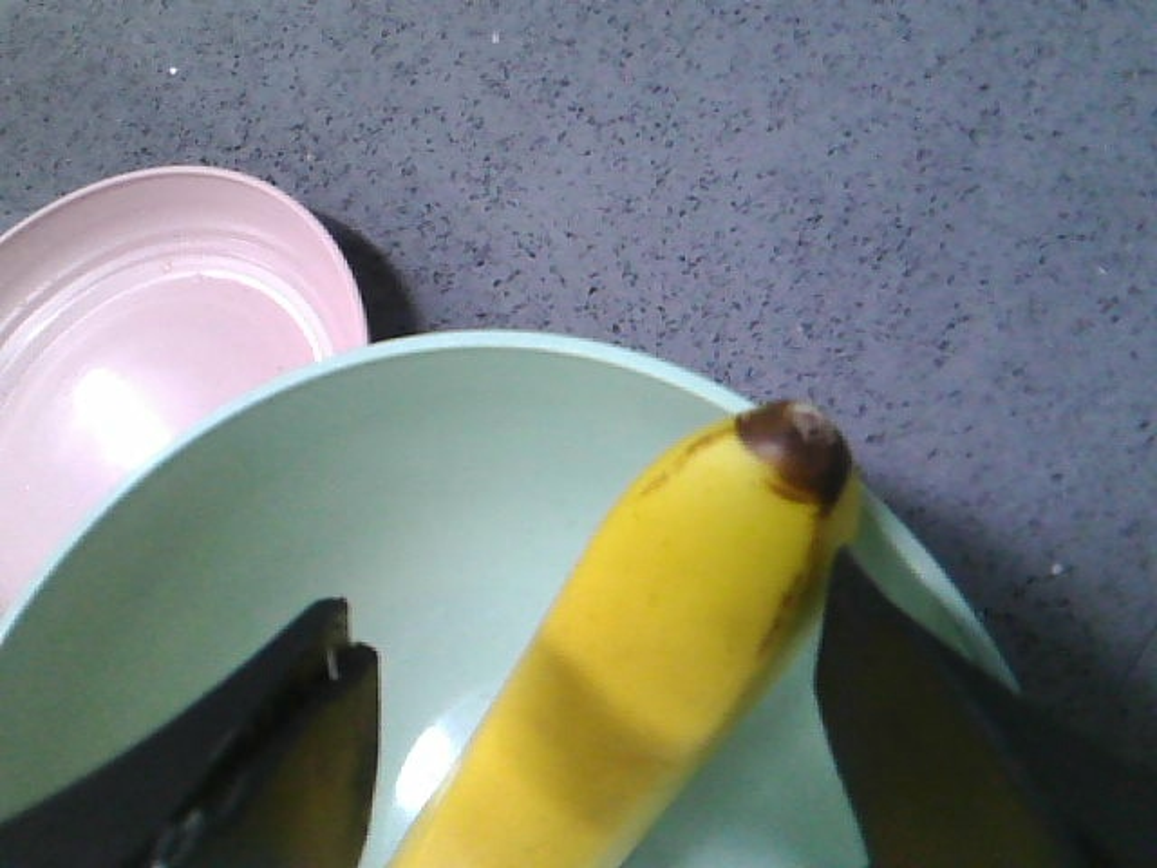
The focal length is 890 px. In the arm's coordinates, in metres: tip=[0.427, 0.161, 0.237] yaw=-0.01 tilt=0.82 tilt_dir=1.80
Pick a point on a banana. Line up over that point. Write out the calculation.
Banana: pixel (684, 606)
Spot straight below the gripper: (632, 681)
Gap right in the image: about 0.010 m
Gap up in the image: about 0.008 m
Image right, in the arm's axes = (cos(yaw), sin(yaw)) = (cos(-0.01), sin(-0.01)) = (1.000, -0.010)
Image up, in the arm's axes = (-sin(yaw), cos(yaw)) = (0.010, 1.000)
Move = gap right * image right + gap up * image up = 0.010 * (1.000, -0.010) + 0.008 * (0.010, 1.000) = (0.010, 0.008) m
New position = tip + move = (0.427, 0.161) + (0.010, 0.008) = (0.437, 0.169) m
Length of the move = sqrt(0.010^2 + 0.008^2) = 0.013 m
Lined up to begin with (within 0.02 m)? 0.013 < 0.02, so yes
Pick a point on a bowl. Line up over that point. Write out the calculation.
Bowl: pixel (427, 478)
Spot straight below the gripper: (632, 681)
Gap right in the image: about -0.053 m
Gap up in the image: about 0.051 m
Image right, in the arm's axes = (cos(yaw), sin(yaw)) = (cos(-0.01), sin(-0.01)) = (1.000, -0.010)
Image up, in the arm's axes = (-sin(yaw), cos(yaw)) = (0.010, 1.000)
Move = gap right * image right + gap up * image up = -0.053 * (1.000, -0.010) + 0.051 * (0.010, 1.000) = (-0.052, 0.052) m
New position = tip + move = (0.427, 0.161) + (-0.052, 0.052) = (0.375, 0.213) m
Length of the move = sqrt((-0.052)^2 + 0.052^2) = 0.074 m
Lined up to begin with (within 0.02 m)? 0.074 >= 0.02, so no
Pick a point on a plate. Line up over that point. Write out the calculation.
Plate: pixel (163, 290)
Spot straight below the gripper: (632, 681)
Gap right in the image: about -0.184 m
Gap up in the image: about 0.155 m
Image right, in the arm's axes = (cos(yaw), sin(yaw)) = (cos(-0.01), sin(-0.01)) = (1.000, -0.010)
Image up, in the arm's axes = (-sin(yaw), cos(yaw)) = (0.010, 1.000)
Move = gap right * image right + gap up * image up = -0.184 * (1.000, -0.010) + 0.155 * (0.010, 1.000) = (-0.182, 0.157) m
New position = tip + move = (0.427, 0.161) + (-0.182, 0.157) = (0.245, 0.318) m
Length of the move = sqrt((-0.182)^2 + 0.157^2) = 0.240 m
Lined up to begin with (within 0.02 m)? 0.240 >= 0.02, so no
